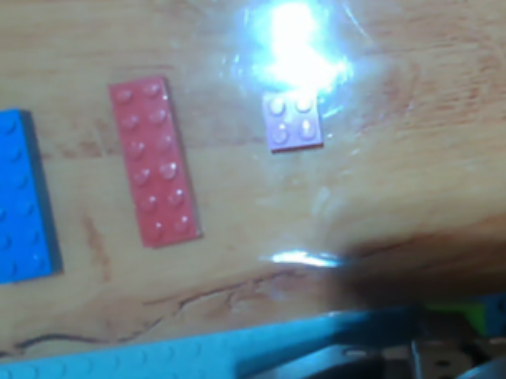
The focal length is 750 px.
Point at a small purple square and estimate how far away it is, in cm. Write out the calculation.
Pixel: (289, 107)
Endpoints: (288, 92), (296, 148)
Span in the image = sqrt((296 - 288)^2 + (148 - 92)^2) = 57 px
Real span ≈ 1.7 cm
Depth = focal length * real span / span in the image = 750 * 1.7 / 57 = 22.4 cm
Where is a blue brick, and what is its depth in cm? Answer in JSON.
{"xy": [2, 140], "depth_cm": 21.6}
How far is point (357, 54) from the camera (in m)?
0.226
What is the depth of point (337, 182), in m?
0.227
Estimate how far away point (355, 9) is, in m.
0.226
